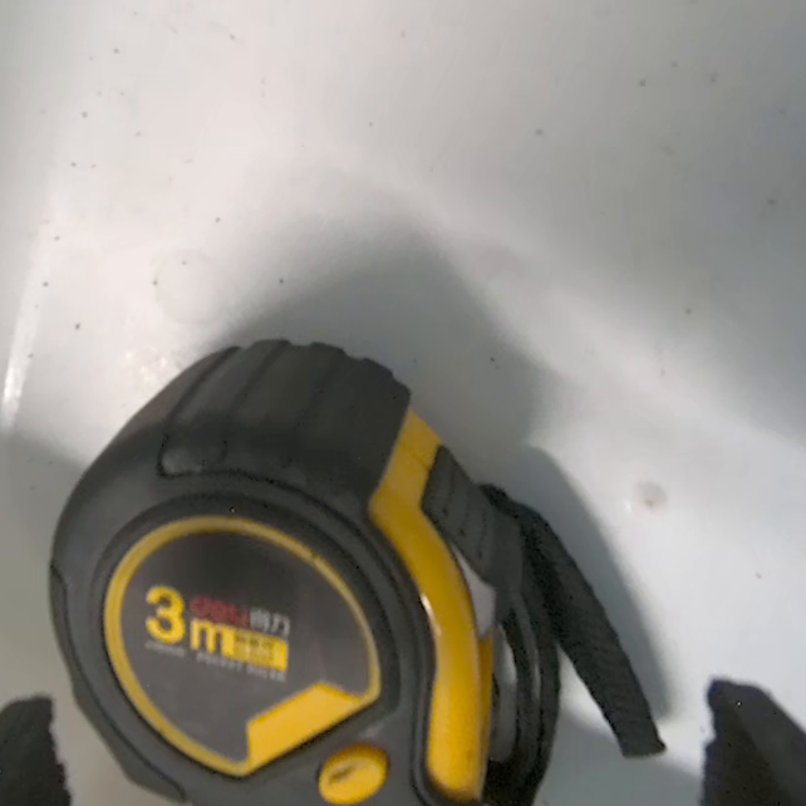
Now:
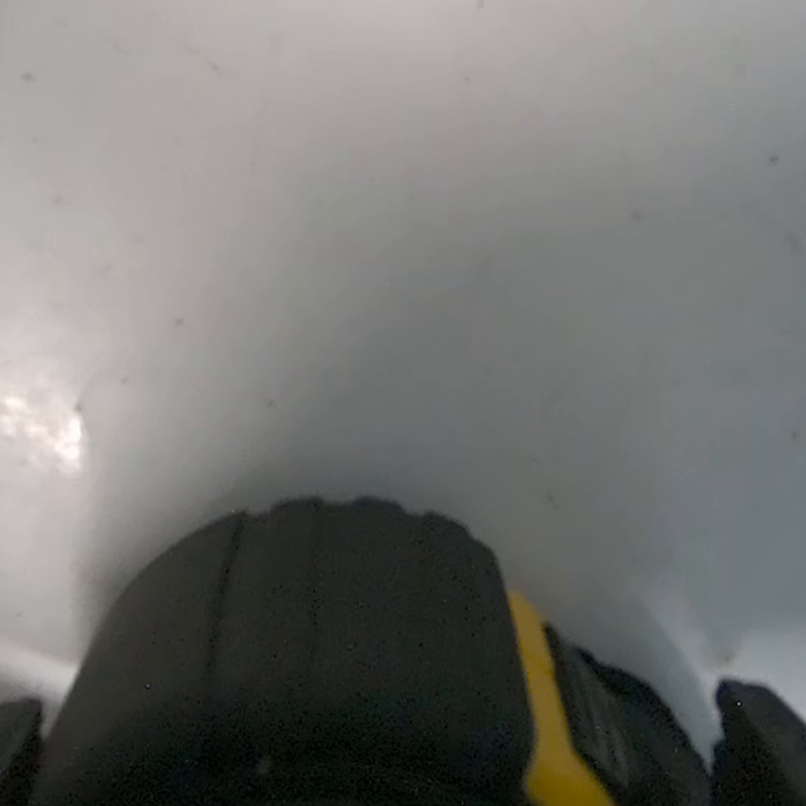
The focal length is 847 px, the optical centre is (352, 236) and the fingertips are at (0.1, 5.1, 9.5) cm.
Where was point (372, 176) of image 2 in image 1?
[342, 109]
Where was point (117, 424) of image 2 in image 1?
[180, 295]
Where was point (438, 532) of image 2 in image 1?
[363, 367]
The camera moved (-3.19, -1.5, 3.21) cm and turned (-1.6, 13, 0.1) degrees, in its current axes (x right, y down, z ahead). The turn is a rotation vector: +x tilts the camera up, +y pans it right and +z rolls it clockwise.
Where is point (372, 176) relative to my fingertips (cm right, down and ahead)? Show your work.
Same point in image 1: (342, 109)
Lens distortion: small
With the camera's turn undone = (342, 109) rotated by (1.6, -13, -0.1) degrees = (145, 81)
Shift in x = 145 - 372 = -227 px
Pixels from centre = 145 - 352 = -207 px
Depth = (focal length * move right - pixels from centre * move ahead) / shift = (847 * (-3.19) - (-207) * 3.21) / (-227) = (-2701.93 - (-664.47)) / (-227) = -2037.46 / (-227) = 9.0 cm
Right of the camera = (x - centre x) * depth / focal length = (372 - 352) * 9.0 / 847 = 0.2 cm
Down from the camera = (y - centre y) * depth / focal length = (176 - 236) * 9.0 / 847 = -0.6 cm
From the fingertips = (right, down, depth) - fingertips = (0.2, -0.6, 9.0) - (0.1, 5.1, 9.5) = (0.1, -5.7, -0.5) cm
Between the fingers? no
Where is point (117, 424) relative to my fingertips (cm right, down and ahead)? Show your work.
Same point in image 1: (180, 295)
Lens distortion: small
With the camera's turn undone = (180, 295) rotated by (1.6, -13, -0.1) degrees = (-33, 275)
Shift in x = -33 - 117 = -150 px
Pixels from centre = -33 - 352 = -385 px
Depth = (focal length * move right - pixels from centre * move ahead) / shift = (847 * (-3.19) - (-385) * 3.21) / (-150) = (-2701.93 - (-1235.85)) / (-150) = -1466.08 / (-150) = 9.8 cm
Right of the camera ~ -2.7 cm
Down from the camera ~ 2.0 cm
From the fingertips = (right, down, depth) - fingertips = (-2.7, 2.0, 9.8) - (0.1, 5.1, 9.5) = (-2.8, -3.1, 0.3) cm
Between the fingers? no
